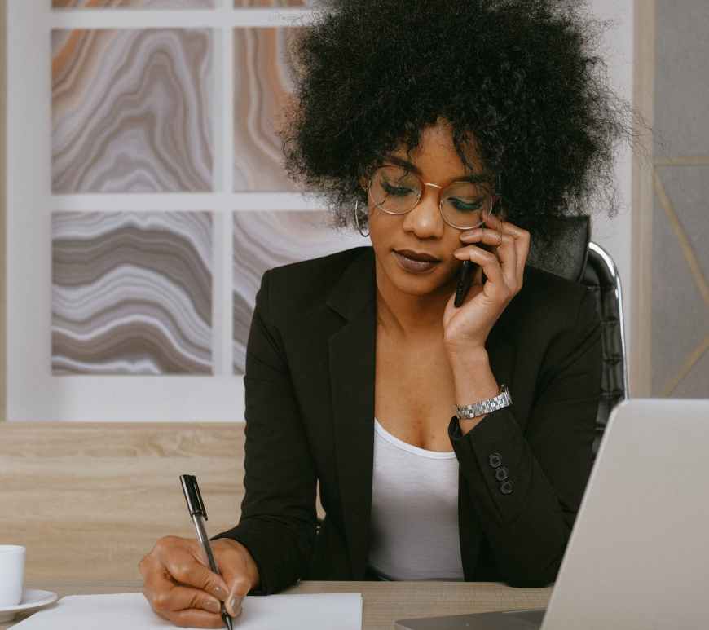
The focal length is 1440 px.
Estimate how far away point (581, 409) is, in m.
1.533
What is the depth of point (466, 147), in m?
1.461
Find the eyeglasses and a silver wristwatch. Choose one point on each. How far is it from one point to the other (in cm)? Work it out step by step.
Eyeglasses: at (451, 196), depth: about 146.1 cm
Silver wristwatch: at (485, 405), depth: about 143.6 cm
Offset in the image plane: about 21.3 cm
Depth offset = 146.1 - 143.6 = 2.5 cm
Straight-line distance = sqrt(offset in the image plane^2 + depth offset^2) = sqrt(21.3^2 + 2.5^2) = 21.4 cm
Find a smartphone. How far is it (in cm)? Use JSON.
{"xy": [468, 275], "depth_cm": 152.5}
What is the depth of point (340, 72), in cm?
154.3
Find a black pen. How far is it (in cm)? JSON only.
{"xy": [200, 526], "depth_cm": 120.0}
